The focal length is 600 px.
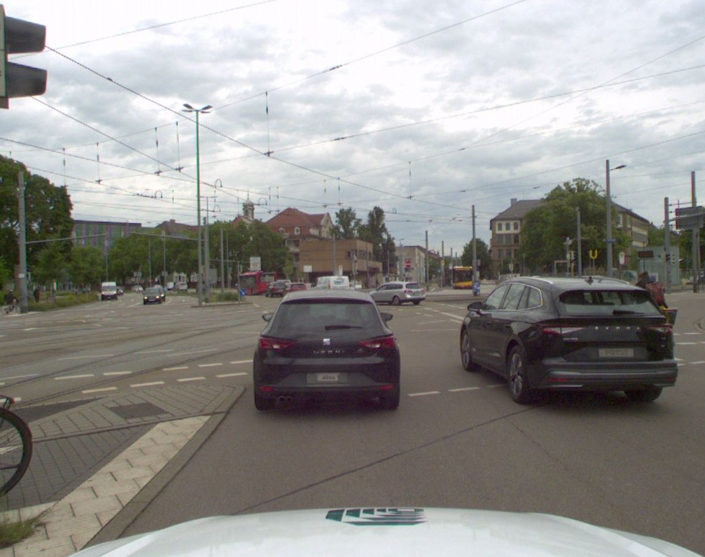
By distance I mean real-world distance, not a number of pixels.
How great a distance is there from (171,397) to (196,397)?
1.29 feet

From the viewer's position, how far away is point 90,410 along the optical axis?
7217 mm

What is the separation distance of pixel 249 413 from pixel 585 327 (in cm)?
386

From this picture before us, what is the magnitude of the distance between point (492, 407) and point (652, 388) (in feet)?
5.88

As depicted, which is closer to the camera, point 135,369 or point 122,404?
point 122,404

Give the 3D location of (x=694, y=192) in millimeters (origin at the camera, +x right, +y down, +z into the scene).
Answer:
(25792, -6343, 44674)

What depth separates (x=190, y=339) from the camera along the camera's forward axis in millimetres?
17336

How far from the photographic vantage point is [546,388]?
6727 mm

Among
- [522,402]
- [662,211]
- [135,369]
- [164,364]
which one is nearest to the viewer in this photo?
[522,402]

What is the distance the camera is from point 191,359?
12.7m

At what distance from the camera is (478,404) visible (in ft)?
24.4

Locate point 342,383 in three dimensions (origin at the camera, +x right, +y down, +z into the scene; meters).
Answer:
(-0.10, 1.10, 6.34)

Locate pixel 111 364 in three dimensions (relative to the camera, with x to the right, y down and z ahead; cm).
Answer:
(-486, 173, 1223)

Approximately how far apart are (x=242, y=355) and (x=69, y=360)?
3.60 m

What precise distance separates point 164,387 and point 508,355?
4926 millimetres

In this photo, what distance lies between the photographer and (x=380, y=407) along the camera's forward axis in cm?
662

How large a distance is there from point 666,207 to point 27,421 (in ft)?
153

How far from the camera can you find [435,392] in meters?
8.23

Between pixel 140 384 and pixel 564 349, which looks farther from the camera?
pixel 140 384

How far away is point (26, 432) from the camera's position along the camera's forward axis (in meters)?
4.43

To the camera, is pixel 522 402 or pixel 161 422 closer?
pixel 161 422

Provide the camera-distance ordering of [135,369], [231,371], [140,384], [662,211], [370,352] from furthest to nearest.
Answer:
[662,211] → [135,369] → [231,371] → [140,384] → [370,352]

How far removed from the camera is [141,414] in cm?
688
